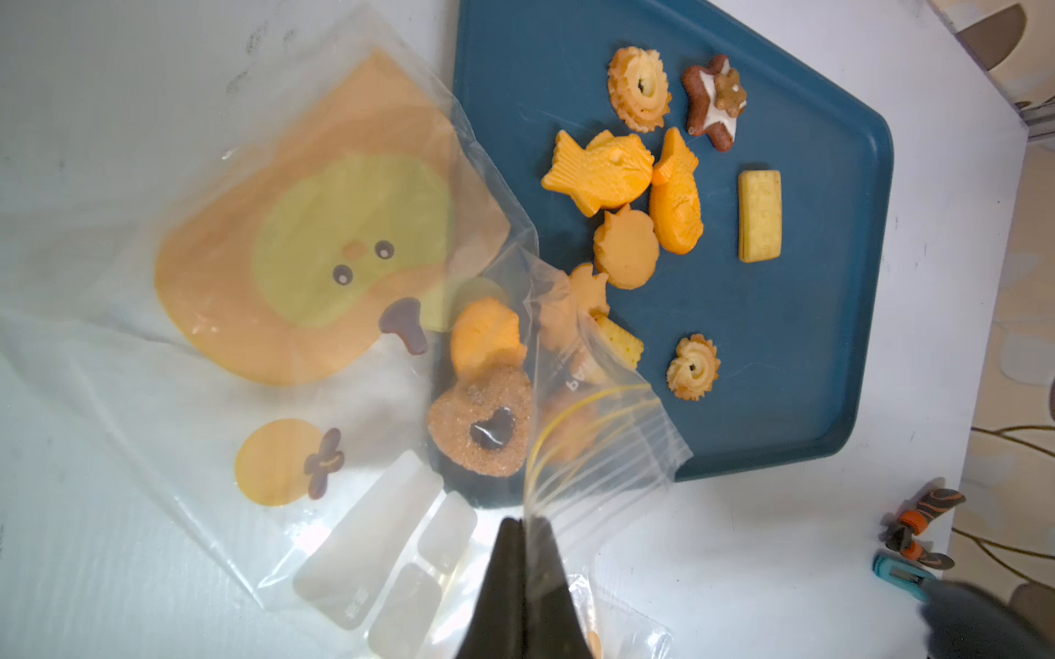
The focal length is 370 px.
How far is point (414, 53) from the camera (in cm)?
15.9
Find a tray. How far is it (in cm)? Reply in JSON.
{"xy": [798, 371], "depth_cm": 29.6}
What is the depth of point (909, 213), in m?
0.359
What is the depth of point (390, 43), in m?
0.155
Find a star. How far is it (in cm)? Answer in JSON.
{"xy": [714, 102], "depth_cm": 21.4}
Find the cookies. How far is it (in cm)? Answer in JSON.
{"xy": [598, 176], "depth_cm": 18.2}
